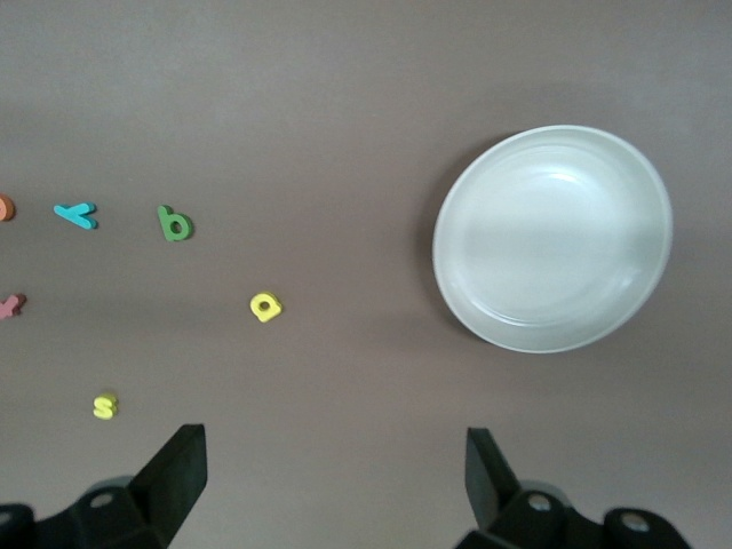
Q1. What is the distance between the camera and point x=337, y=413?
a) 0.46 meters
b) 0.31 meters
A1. a)

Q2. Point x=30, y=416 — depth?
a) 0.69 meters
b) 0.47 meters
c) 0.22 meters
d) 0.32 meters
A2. b)

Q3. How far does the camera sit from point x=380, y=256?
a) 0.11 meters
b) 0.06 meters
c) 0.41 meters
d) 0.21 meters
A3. c)

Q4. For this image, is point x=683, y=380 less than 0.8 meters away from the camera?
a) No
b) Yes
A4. b)

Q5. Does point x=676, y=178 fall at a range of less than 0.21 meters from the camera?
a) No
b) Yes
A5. a)

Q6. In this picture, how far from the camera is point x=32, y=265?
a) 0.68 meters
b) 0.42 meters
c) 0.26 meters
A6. b)

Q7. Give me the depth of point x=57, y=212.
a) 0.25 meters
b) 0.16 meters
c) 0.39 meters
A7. c)

